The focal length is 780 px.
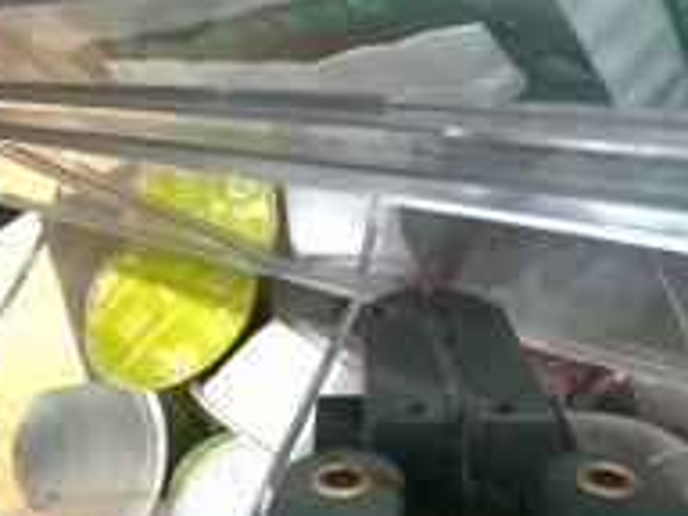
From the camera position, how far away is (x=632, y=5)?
7.3 centimetres

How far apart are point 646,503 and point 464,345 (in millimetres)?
32

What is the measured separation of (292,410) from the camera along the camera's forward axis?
0.179 meters

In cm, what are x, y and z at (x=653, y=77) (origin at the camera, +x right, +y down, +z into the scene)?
(3.2, -1.8, 8.0)

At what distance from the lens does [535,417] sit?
0.076 m

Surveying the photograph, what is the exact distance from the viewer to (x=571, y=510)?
0.207 ft

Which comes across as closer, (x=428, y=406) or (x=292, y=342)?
(x=428, y=406)

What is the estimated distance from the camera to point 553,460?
0.239 feet

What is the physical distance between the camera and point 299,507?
6.4 cm

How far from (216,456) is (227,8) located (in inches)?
5.68

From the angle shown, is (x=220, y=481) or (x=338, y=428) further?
(x=220, y=481)

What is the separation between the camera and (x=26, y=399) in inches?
9.84

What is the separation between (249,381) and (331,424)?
10.3 centimetres

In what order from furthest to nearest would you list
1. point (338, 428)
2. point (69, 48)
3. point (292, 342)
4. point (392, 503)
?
point (292, 342) > point (69, 48) > point (338, 428) > point (392, 503)

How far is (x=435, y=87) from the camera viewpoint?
6.3cm

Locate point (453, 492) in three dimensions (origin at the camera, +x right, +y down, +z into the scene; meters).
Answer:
(0.011, 0.024, 0.077)

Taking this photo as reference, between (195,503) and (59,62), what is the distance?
0.404 feet

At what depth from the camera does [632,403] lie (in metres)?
0.176

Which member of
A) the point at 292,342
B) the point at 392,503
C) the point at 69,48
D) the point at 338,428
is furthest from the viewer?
the point at 292,342

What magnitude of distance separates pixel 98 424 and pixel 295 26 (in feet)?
0.586

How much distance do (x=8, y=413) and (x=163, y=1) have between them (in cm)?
19.9

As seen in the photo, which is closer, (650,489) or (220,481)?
(650,489)

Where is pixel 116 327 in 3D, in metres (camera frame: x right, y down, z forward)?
(-0.063, 0.020, 0.218)
